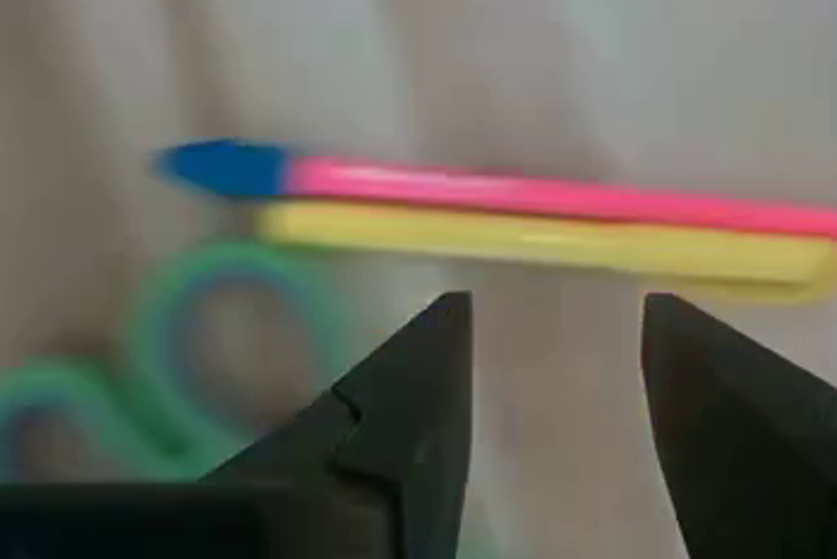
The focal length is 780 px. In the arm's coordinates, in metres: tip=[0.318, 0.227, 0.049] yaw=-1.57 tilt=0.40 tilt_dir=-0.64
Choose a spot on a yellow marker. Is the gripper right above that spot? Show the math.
Yellow marker: pixel (763, 267)
Going straight down, the gripper lands at: (466, 264)
Offset right in the image ~ 0.072 m
Offset up in the image ~ -0.003 m
Image right, in the arm's axes = (cos(yaw), sin(yaw)) = (cos(-1.57), sin(-1.57)) = (0.001, -1.000)
Image up, in the arm's axes = (-sin(yaw), cos(yaw)) = (1.000, 0.001)
Move = offset right * image right + offset up * image up = 0.072 * (0.001, -1.000) + (-0.003) * (1.000, 0.001) = (-0.003, -0.072) m
Target = tip + move = (0.318, 0.227) + (-0.003, -0.072) = (0.315, 0.155) m
Distance to move = sqrt((-0.003)**2 + (-0.072)**2) = 0.072 m
Lined up (within 0.02 m)? 0.072 >= 0.02, so no
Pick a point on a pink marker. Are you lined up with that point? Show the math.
Pink marker: pixel (248, 171)
Going straight down, the gripper lands at: (466, 264)
Offset right in the image ~ -0.046 m
Offset up in the image ~ 0.020 m
Image right, in the arm's axes = (cos(yaw), sin(yaw)) = (cos(-1.57), sin(-1.57)) = (0.001, -1.000)
Image up, in the arm's axes = (-sin(yaw), cos(yaw)) = (1.000, 0.001)
Move = offset right * image right + offset up * image up = -0.046 * (0.001, -1.000) + 0.020 * (1.000, 0.001) = (0.020, 0.046) m
Target = tip + move = (0.318, 0.227) + (0.020, 0.046) = (0.338, 0.273) m
Distance to move = sqrt(0.020**2 + 0.046**2) = 0.050 m
Lined up (within 0.02 m)? 0.050 >= 0.02, so no
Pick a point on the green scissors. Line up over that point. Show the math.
Green scissors: pixel (140, 411)
Going straight down, the gripper lands at: (466, 264)
Offset right in the image ~ -0.067 m
Offset up in the image ~ -0.029 m
Image right, in the arm's axes = (cos(yaw), sin(yaw)) = (cos(-1.57), sin(-1.57)) = (0.001, -1.000)
Image up, in the arm's axes = (-sin(yaw), cos(yaw)) = (1.000, 0.001)
Move = offset right * image right + offset up * image up = -0.067 * (0.001, -1.000) + (-0.029) * (1.000, 0.001) = (-0.029, 0.067) m
Target = tip + move = (0.318, 0.227) + (-0.029, 0.067) = (0.289, 0.294) m
Distance to move = sqrt((-0.029)**2 + 0.067**2) = 0.073 m
Lined up before the move (within 0.02 m)? 0.073 >= 0.02, so no
